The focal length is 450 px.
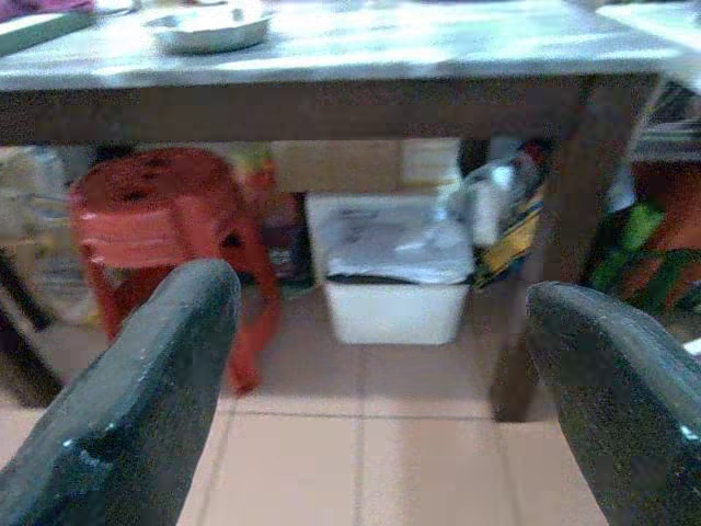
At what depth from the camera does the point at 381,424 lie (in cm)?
89.4

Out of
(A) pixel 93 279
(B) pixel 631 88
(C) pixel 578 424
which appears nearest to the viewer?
(C) pixel 578 424

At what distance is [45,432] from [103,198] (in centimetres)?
84.5

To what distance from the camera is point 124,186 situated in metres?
0.809

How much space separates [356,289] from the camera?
93.6 centimetres

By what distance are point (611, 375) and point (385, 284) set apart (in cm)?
85.0

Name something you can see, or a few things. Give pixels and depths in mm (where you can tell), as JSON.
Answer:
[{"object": "table", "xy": [437, 44], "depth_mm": 491}, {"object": "red plastic stool", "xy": [152, 219]}, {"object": "tiled floor", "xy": [372, 460], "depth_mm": 843}, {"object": "steel bowl", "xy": [207, 29]}, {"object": "white bin", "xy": [393, 274], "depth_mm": 901}]

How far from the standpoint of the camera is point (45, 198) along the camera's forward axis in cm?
100.3

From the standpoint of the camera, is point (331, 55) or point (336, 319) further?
point (336, 319)

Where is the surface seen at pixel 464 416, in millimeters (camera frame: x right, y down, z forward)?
(225, 315, 898)

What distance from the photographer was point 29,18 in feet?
2.079

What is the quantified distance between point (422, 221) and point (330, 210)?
222 mm

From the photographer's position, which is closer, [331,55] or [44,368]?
[331,55]

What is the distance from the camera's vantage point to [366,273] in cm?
90.5

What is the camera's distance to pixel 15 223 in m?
1.016

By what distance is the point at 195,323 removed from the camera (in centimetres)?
7.3

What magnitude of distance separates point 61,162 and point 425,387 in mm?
991

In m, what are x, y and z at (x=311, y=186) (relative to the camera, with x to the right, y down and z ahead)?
(-0.103, -0.180, 1.056)
